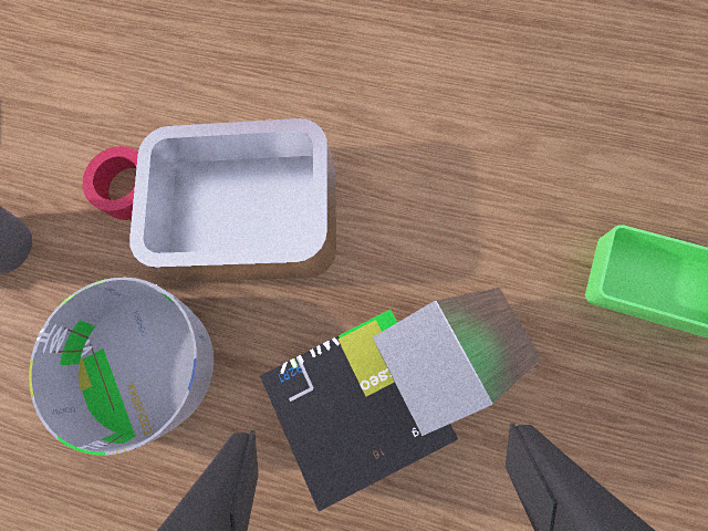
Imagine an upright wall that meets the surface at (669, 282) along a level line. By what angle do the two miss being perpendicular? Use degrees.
0
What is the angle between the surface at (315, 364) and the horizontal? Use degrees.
0
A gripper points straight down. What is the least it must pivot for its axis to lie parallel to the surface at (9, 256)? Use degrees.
8
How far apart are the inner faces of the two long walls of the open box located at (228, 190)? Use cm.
8
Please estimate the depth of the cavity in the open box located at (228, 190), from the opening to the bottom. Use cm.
3
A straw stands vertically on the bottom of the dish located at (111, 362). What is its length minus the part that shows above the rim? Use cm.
4
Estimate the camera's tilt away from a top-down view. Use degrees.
14
